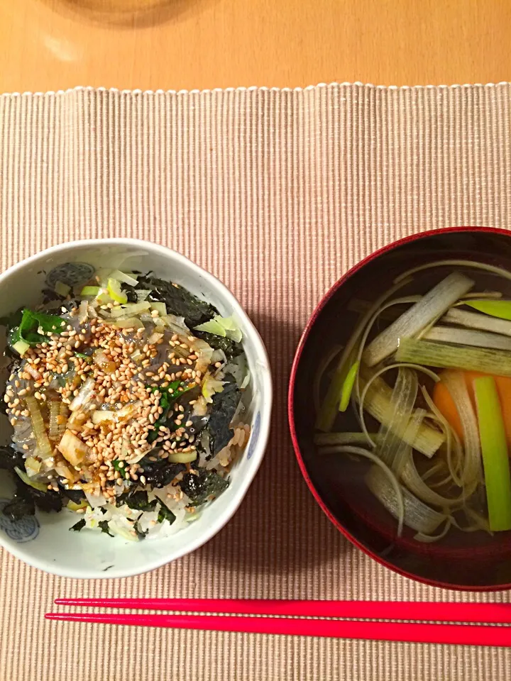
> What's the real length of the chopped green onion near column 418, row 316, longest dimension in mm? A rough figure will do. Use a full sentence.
In real life, the chopped green onion near column 418, row 316 is about 52 mm long.
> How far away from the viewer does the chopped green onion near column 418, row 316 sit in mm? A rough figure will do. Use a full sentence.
The photo places the chopped green onion near column 418, row 316 at a depth of 336 mm.
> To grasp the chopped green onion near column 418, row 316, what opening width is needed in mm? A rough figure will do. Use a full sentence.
The physical width of the chopped green onion near column 418, row 316 comes out to 10 mm.
